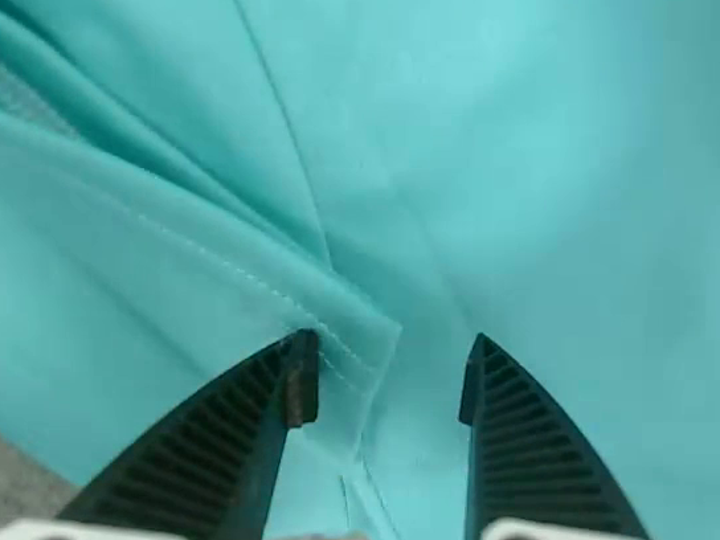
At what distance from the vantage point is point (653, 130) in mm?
123

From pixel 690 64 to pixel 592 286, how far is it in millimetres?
50

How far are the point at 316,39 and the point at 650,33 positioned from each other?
64 mm

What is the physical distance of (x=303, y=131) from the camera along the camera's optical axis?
0.411 ft

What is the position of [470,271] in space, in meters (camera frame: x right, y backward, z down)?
(0.025, -0.137, 0.000)

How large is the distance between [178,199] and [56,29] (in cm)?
3.9

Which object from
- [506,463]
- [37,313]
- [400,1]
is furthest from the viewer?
[37,313]

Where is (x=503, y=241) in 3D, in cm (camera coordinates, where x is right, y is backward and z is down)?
(3.2, -13.4, -0.6)

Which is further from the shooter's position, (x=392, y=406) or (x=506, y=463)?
(x=392, y=406)

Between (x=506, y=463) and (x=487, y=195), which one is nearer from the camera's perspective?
(x=506, y=463)

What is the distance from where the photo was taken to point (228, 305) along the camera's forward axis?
0.137m

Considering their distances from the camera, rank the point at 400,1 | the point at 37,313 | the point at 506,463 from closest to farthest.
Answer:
the point at 506,463 → the point at 400,1 → the point at 37,313

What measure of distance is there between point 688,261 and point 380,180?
73 millimetres

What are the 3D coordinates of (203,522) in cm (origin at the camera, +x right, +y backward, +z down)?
(-2.1, -8.2, 3.4)

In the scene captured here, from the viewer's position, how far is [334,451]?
14.9 centimetres

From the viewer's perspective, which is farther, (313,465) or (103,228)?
(313,465)

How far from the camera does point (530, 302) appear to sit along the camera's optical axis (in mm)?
137

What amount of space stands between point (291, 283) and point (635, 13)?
8.7 centimetres

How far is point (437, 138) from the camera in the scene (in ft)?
0.416

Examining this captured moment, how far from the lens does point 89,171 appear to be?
0.118 meters

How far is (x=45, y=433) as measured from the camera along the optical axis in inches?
5.92

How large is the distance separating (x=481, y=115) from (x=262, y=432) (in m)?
0.077

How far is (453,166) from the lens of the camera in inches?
5.07
